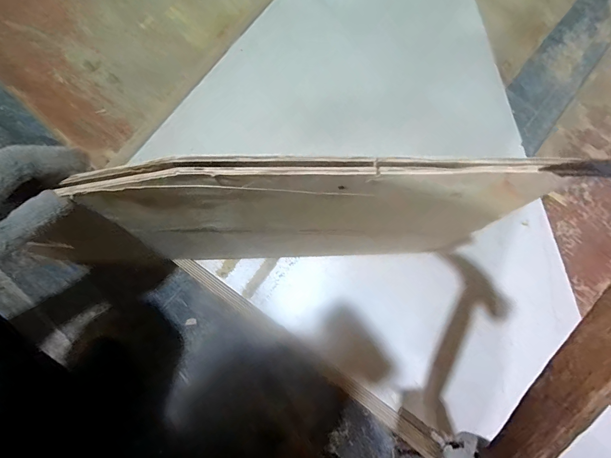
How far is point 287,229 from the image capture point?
394mm

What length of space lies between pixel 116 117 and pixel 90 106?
49 mm

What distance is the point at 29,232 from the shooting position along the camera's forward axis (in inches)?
10.77

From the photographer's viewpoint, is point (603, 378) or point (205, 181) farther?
point (205, 181)

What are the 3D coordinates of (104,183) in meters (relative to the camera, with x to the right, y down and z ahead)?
(-0.163, -0.037, 0.269)

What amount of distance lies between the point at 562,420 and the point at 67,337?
25.97 inches

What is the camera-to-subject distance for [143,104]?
609 millimetres

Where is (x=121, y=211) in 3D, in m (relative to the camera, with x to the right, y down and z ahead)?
(-0.179, -0.017, 0.321)

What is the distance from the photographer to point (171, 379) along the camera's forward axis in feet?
1.733

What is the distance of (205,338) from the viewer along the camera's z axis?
1.830ft

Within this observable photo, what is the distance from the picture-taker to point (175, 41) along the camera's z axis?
0.647m

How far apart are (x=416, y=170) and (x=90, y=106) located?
636mm

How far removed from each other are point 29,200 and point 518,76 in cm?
80.2

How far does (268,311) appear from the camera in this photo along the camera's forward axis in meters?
0.540

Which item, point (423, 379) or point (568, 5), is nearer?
point (423, 379)

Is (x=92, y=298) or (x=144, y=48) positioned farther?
(x=144, y=48)

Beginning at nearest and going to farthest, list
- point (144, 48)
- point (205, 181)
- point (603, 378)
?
point (603, 378) < point (205, 181) < point (144, 48)

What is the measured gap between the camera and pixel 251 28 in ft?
2.077

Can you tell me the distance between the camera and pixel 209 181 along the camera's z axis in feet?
0.853

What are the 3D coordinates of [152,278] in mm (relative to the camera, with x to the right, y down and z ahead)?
(-272, 89, 588)

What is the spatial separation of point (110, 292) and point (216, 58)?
0.467 m

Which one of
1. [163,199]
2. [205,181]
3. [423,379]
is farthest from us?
[423,379]

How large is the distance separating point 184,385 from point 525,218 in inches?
24.67
